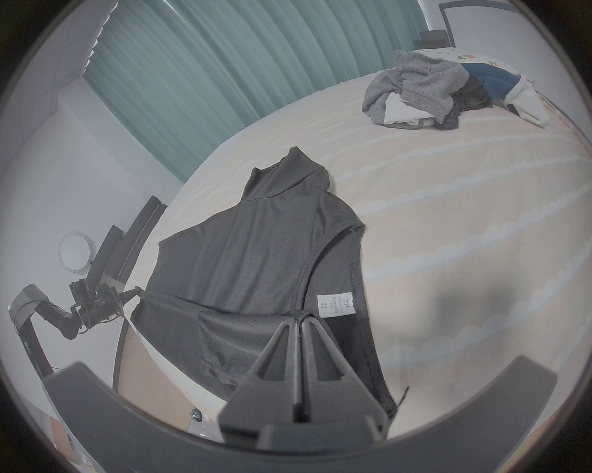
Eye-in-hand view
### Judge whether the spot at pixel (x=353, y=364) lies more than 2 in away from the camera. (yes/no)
yes

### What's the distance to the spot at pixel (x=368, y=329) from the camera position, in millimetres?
approx. 114 mm

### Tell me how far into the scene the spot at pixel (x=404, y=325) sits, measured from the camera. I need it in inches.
approx. 4.1 in

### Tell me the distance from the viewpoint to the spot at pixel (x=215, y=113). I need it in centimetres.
approx. 126.2 cm

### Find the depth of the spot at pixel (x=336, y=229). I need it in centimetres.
approx. 16.6 cm

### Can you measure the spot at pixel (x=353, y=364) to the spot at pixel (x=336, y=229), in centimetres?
approx. 12.6 cm

